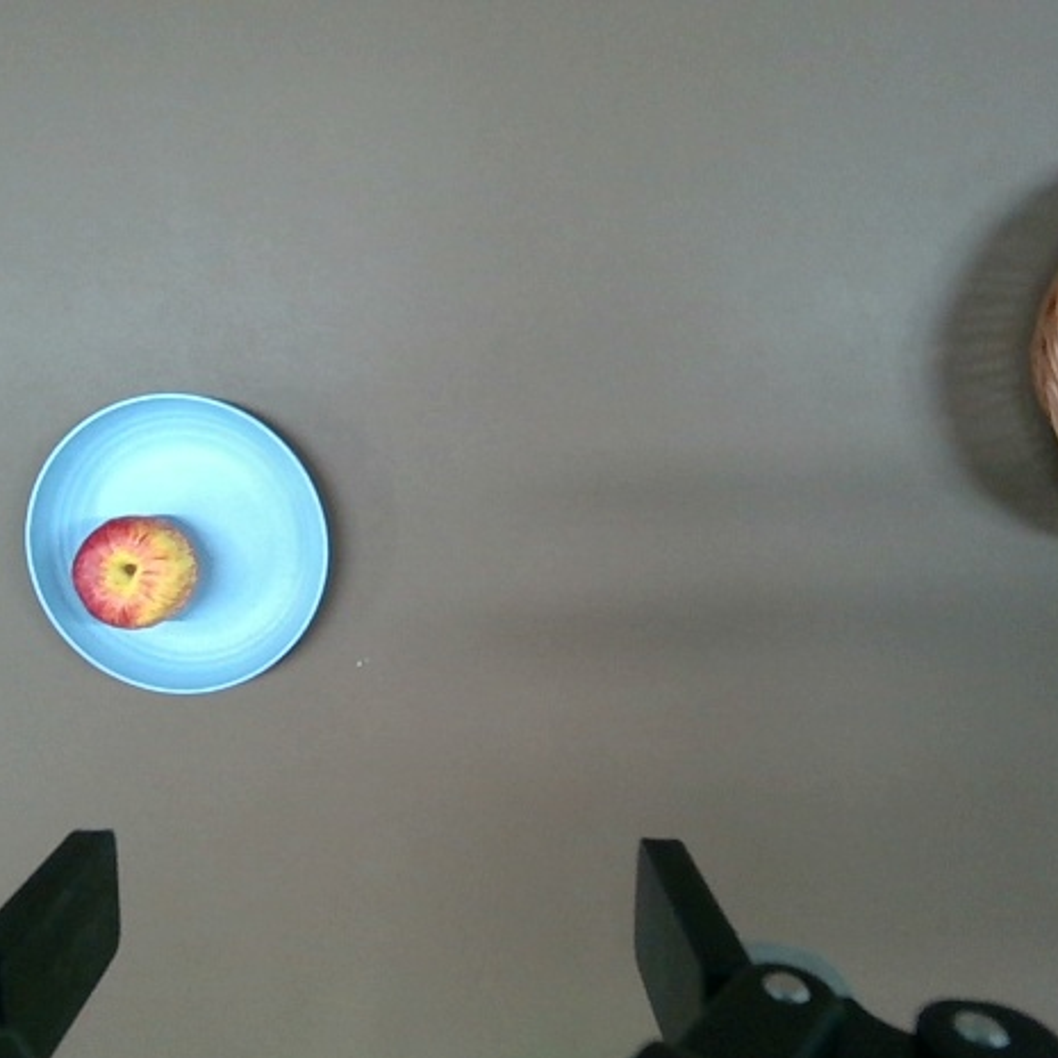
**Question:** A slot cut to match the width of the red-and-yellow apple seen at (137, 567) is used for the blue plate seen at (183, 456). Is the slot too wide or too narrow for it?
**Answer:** too narrow

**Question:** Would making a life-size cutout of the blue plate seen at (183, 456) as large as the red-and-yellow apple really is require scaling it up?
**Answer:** no

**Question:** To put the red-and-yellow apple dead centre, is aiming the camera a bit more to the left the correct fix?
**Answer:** yes

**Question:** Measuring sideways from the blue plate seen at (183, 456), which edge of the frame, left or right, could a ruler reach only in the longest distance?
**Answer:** right

